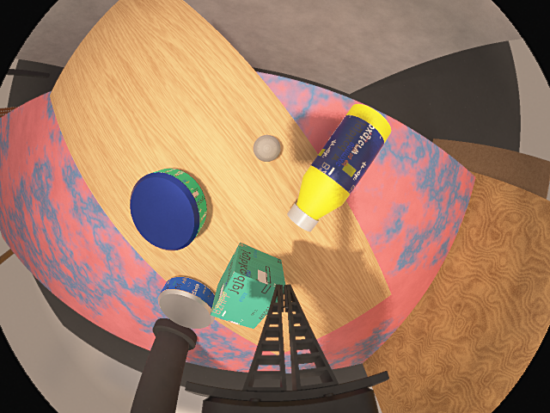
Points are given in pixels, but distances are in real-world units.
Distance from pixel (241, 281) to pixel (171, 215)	92 mm
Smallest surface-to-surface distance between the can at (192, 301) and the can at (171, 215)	59 mm
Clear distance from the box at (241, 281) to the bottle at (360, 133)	59 mm
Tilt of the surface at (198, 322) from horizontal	0 degrees
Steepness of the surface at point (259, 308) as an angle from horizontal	0 degrees
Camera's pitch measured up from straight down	19 degrees
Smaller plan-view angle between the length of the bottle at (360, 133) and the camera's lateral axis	56 degrees
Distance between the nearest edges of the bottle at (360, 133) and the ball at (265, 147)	30 mm
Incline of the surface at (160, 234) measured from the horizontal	0 degrees
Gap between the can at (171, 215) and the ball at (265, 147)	67 mm
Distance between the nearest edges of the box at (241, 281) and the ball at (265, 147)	97 mm
